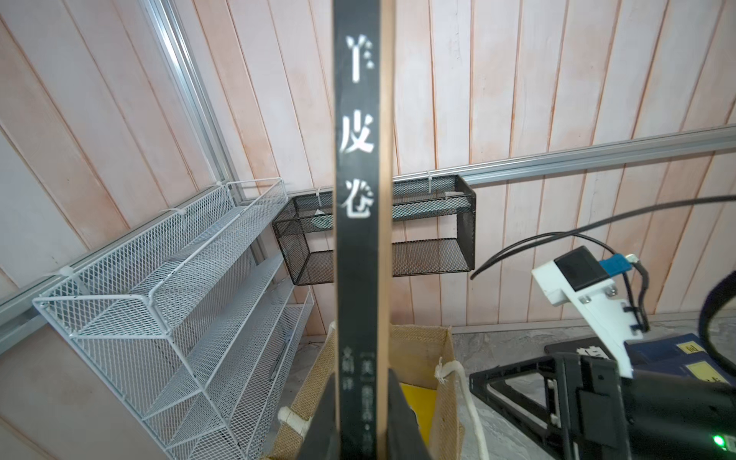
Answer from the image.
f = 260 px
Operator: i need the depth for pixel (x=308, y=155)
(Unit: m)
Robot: 0.500 m
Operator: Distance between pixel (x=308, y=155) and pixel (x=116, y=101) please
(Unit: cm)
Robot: 29.1 cm
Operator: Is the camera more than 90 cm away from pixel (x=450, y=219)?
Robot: No
